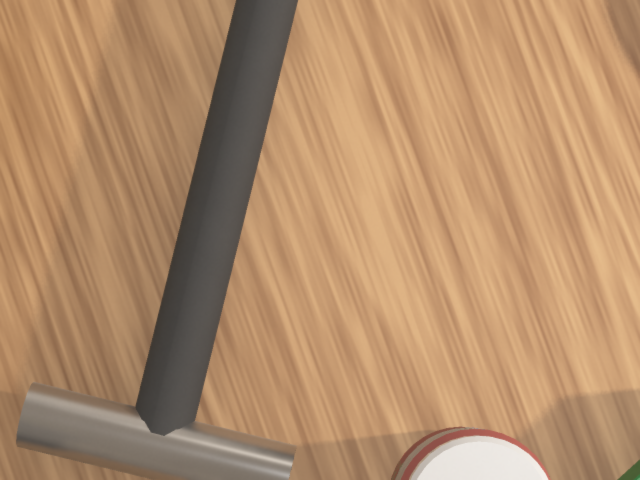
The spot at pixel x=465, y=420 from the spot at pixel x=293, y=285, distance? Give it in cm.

9.0 centimetres.

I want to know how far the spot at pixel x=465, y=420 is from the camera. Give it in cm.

84.9 centimetres.

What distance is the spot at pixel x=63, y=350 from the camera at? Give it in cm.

85.1 centimetres.

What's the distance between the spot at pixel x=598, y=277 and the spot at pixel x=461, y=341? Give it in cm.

6.3 centimetres.

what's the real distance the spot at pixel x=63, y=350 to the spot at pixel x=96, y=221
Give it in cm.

5.5 centimetres.

